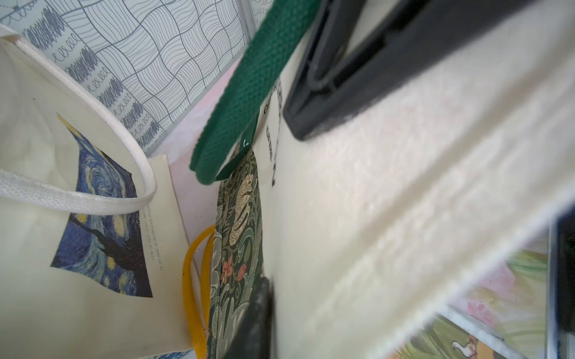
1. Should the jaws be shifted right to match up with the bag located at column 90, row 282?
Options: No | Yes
No
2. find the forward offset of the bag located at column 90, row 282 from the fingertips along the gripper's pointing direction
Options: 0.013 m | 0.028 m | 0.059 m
0.059 m
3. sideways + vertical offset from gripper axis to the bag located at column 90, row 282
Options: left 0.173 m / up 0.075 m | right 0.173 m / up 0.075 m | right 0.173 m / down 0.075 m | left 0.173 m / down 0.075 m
left 0.173 m / down 0.075 m
